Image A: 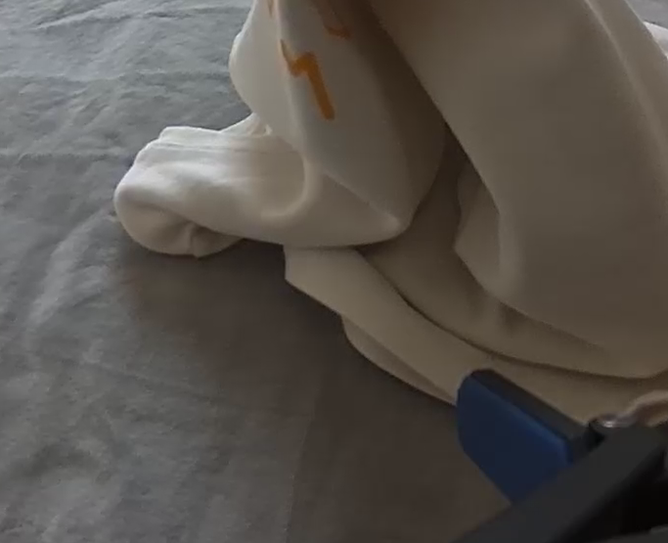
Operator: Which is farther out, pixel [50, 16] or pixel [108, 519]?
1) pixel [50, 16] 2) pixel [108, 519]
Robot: 1
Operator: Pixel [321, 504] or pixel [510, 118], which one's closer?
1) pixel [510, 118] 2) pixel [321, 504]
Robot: 1
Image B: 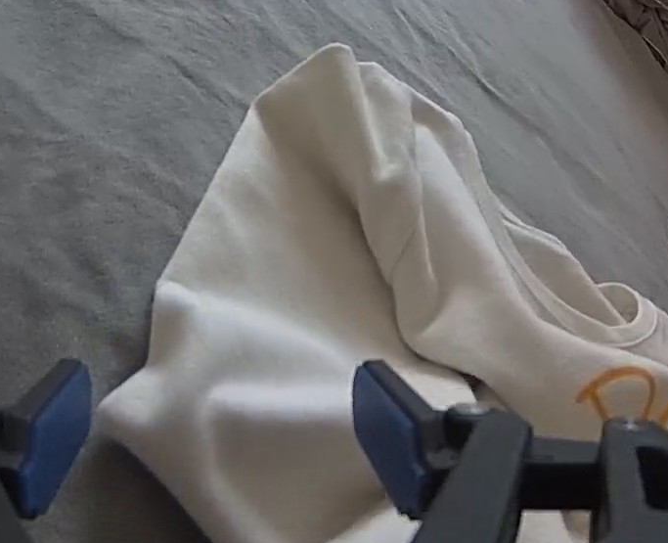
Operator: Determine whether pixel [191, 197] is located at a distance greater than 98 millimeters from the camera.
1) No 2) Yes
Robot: 2
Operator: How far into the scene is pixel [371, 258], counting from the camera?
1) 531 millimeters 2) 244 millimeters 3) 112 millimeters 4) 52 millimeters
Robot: 2
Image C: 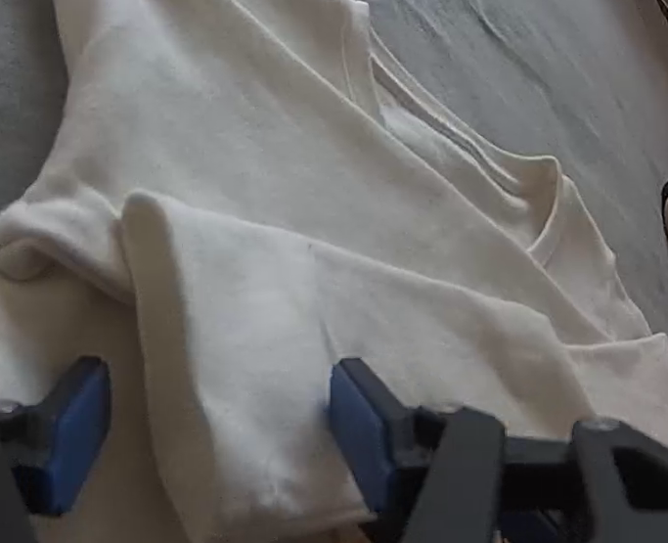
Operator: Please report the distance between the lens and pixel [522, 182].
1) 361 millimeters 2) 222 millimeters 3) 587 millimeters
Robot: 1
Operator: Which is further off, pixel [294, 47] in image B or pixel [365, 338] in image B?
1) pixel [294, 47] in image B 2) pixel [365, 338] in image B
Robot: 1
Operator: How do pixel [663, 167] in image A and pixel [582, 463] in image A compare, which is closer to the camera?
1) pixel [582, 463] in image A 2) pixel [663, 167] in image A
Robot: 1
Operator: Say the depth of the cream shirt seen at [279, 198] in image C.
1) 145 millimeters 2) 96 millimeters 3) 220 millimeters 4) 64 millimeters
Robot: 3
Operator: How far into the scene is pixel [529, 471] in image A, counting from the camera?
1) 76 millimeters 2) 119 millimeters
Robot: 2
